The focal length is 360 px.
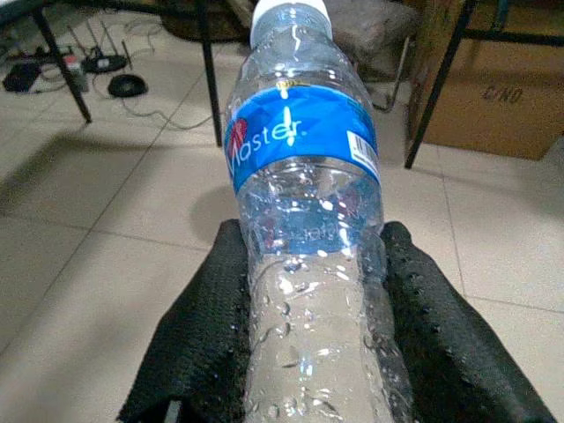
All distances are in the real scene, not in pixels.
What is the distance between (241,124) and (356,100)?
0.111 ft

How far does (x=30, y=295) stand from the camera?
894 mm

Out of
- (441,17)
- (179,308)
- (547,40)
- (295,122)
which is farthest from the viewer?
(441,17)

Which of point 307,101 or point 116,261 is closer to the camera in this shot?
point 307,101

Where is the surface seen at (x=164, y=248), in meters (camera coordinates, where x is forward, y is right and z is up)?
(0.983, -0.323, -0.108)

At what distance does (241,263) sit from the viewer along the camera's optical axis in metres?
0.078

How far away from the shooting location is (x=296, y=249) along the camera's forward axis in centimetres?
7.6

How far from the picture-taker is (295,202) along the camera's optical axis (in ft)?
0.272

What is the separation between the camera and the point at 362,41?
99.9cm

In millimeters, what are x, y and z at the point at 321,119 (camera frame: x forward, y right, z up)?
(91, 10, 23)

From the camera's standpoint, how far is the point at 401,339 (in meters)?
0.068

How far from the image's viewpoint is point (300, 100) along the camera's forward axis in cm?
9.4

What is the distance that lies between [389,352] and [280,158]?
0.159ft

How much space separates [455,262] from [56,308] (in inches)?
40.58

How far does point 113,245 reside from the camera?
987 millimetres

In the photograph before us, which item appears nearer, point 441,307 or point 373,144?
point 441,307
